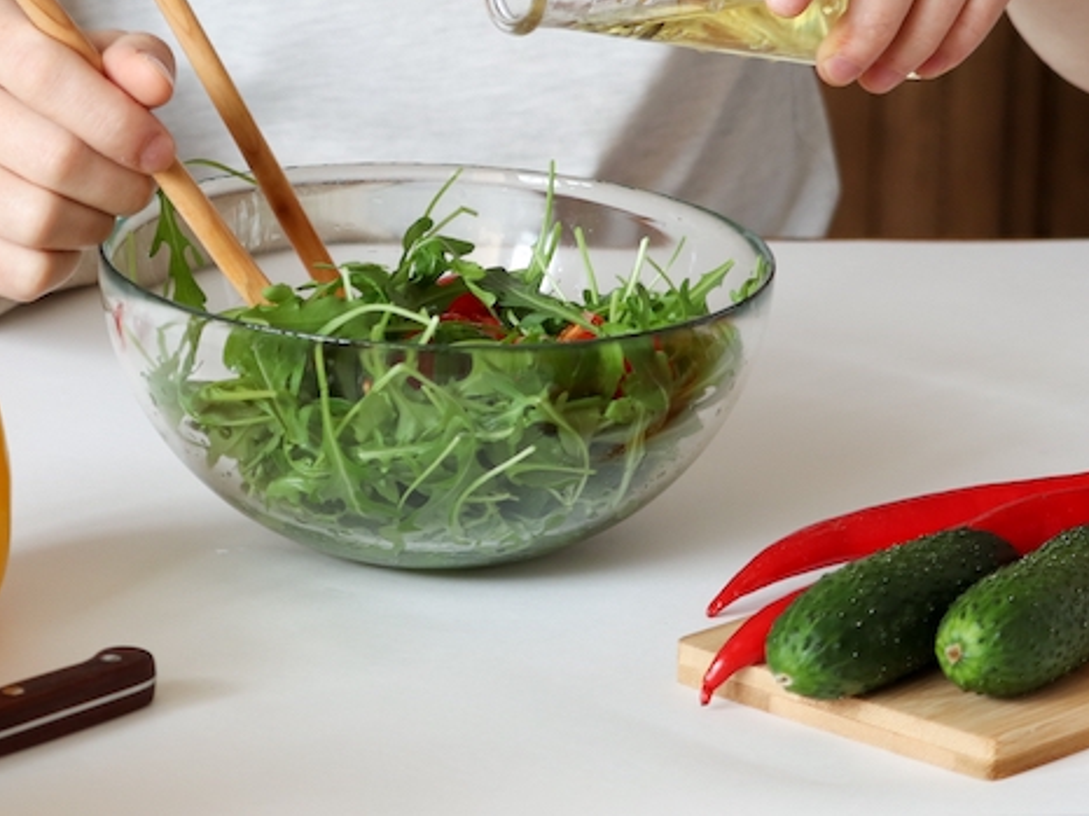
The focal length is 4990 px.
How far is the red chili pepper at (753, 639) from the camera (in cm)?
151.2
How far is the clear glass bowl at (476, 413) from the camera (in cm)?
155.4
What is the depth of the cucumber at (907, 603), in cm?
149.6
